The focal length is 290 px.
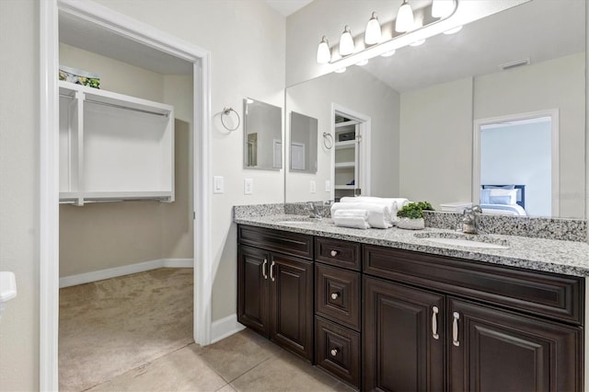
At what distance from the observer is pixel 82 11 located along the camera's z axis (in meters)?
1.55

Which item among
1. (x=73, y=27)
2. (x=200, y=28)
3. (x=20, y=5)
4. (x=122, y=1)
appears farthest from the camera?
(x=73, y=27)

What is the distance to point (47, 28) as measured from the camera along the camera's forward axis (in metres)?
1.41

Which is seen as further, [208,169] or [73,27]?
[73,27]

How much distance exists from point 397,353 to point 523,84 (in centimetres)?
154

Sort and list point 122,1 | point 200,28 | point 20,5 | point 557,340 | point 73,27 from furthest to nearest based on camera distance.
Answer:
point 73,27 > point 200,28 > point 122,1 > point 20,5 > point 557,340

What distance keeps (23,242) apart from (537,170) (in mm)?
2579

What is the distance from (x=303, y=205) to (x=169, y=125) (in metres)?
2.29

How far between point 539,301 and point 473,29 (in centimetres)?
149

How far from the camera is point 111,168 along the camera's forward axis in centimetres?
339

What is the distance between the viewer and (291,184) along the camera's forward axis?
2.64 m

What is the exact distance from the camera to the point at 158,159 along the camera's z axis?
377 centimetres

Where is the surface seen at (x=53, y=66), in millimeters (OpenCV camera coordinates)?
(-1202, -646, 1439)

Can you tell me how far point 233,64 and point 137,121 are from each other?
77.9 inches

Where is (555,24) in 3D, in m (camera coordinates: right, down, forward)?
(1.30, -0.86, 1.44)

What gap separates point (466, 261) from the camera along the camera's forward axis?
1126 mm

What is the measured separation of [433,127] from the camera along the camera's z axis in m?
1.88

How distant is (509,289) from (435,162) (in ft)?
3.29

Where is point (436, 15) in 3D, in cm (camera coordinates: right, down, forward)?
(84, -107, 171)

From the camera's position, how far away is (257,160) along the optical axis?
243 cm

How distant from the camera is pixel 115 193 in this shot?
10.8 ft

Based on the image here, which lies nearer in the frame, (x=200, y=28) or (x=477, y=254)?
(x=477, y=254)

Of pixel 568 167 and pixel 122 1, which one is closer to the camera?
pixel 568 167
